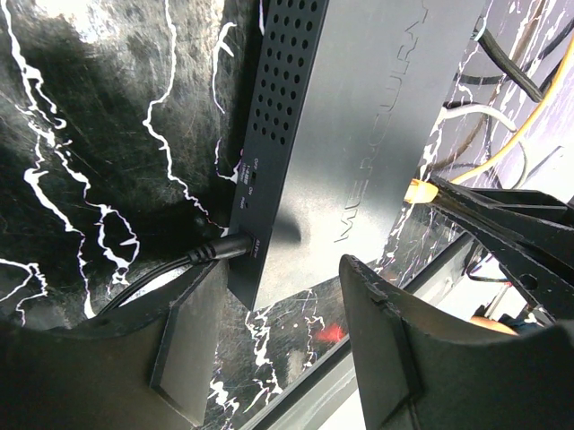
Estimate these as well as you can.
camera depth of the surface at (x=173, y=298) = 3.7 in
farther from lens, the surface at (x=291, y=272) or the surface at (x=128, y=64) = The surface at (x=291, y=272)
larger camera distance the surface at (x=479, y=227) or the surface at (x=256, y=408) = The surface at (x=256, y=408)
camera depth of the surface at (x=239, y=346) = 8.0 in
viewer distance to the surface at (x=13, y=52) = 3.0 in
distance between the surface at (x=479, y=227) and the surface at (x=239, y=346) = 6.2 in
